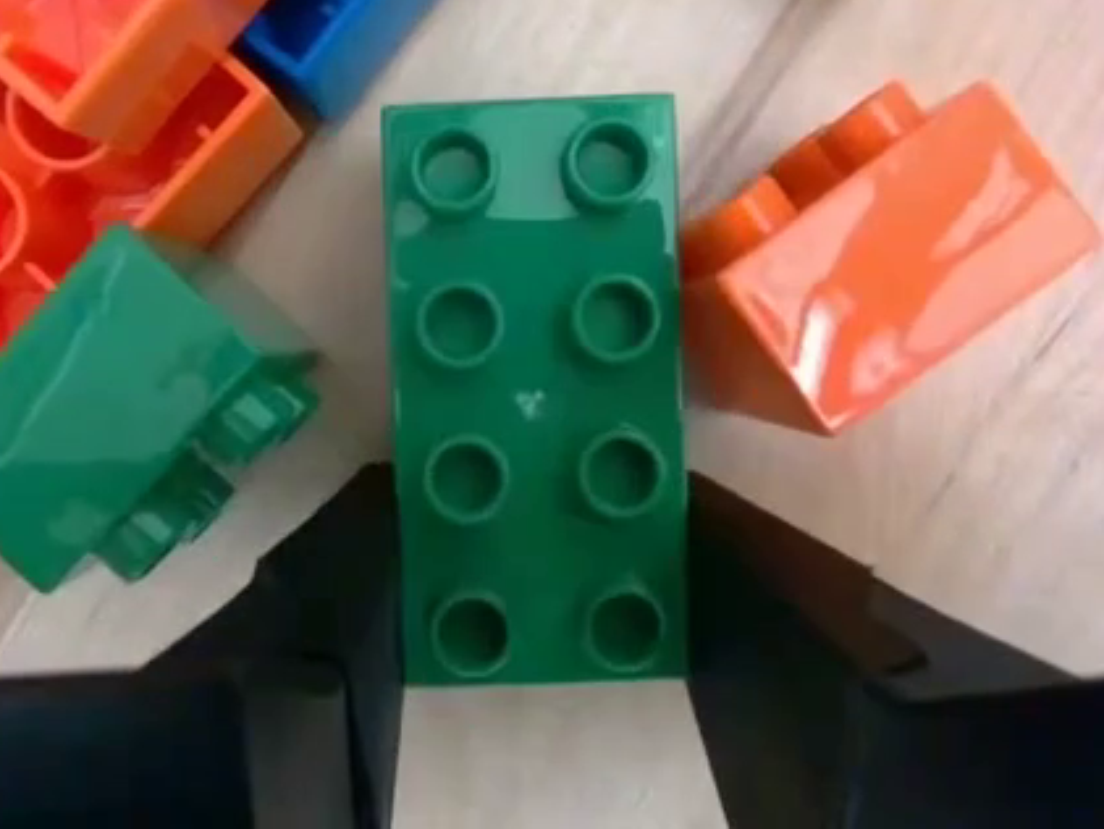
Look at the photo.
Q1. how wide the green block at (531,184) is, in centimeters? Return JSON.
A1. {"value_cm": 3.0}

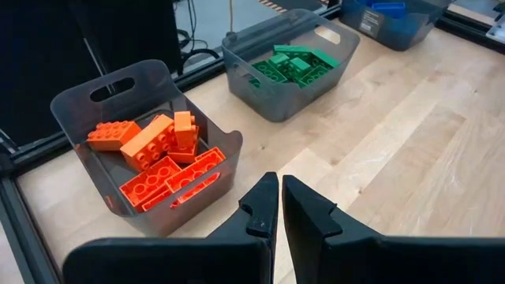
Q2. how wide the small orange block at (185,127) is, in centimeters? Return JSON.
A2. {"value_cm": 2.4}

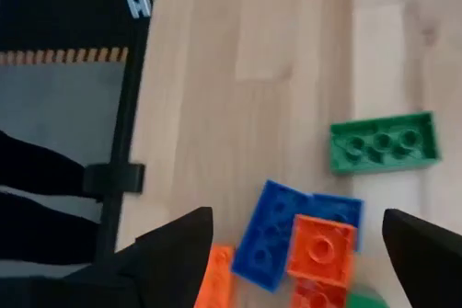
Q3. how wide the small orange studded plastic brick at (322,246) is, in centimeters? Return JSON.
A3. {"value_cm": 3.3}

